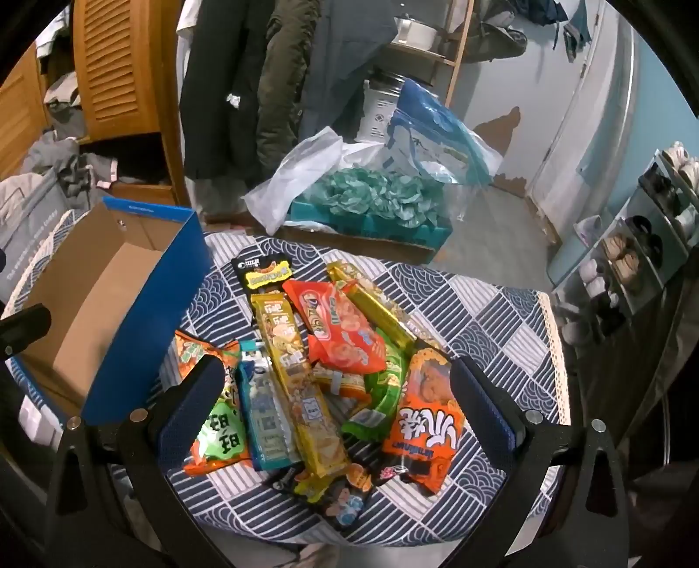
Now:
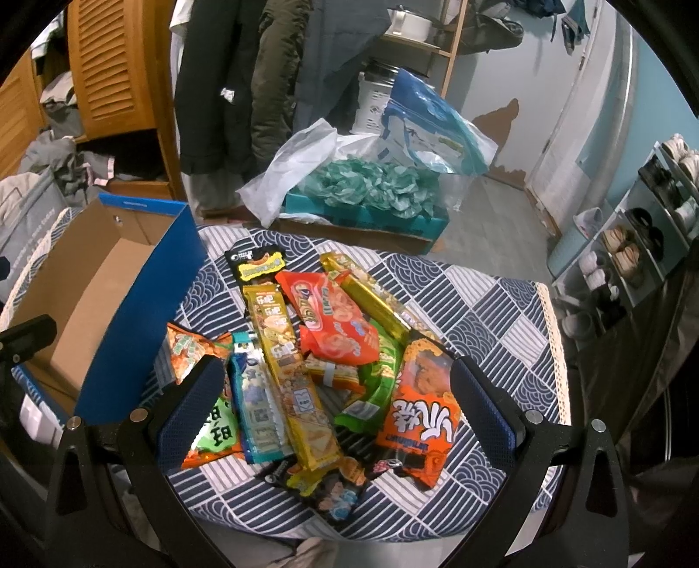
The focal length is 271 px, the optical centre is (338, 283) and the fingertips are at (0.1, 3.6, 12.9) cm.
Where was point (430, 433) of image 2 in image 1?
[435, 440]
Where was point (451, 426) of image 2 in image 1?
[455, 433]
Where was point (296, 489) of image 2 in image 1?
[303, 495]
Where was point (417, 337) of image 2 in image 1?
[422, 347]
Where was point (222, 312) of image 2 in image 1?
[228, 320]
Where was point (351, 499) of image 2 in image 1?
[358, 505]
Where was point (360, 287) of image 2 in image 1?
[366, 297]
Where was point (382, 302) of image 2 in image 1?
[387, 311]
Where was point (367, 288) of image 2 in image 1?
[373, 298]
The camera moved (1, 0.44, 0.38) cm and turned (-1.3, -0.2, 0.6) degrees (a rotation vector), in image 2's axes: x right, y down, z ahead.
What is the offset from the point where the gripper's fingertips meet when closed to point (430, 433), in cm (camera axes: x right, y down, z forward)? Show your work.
Match in image 1: (435, 440)
Lens distortion: too large to triangulate
Depth ≈ 23.2 cm
Right of the camera ≈ 9.3 cm
Down from the camera ≈ 15.2 cm
From the fingertips = (right, down, depth) − fingertips = (9.3, 15.2, 23.2) − (0.1, 3.6, 12.9) = (9.2, 11.6, 10.3) cm
Would closing now pinch that exact spot? no
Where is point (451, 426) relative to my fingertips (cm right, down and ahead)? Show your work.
Match in image 1: (455, 433)
Lens distortion: too large to triangulate
Depth ≈ 24.2 cm
Right of the camera ≈ 12.0 cm
Down from the camera ≈ 15.3 cm
From the fingertips = (right, down, depth) − fingertips = (12.0, 15.3, 24.2) − (0.1, 3.6, 12.9) = (11.9, 11.7, 11.3) cm
Would closing now pinch that exact spot? no
